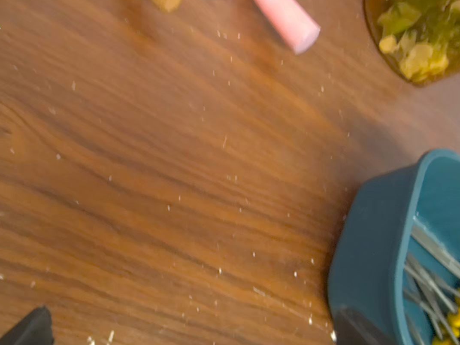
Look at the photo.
How far off are the gripper fingertips from the shallow teal-blue plastic storage box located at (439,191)? A rough figure will do. 280 mm.
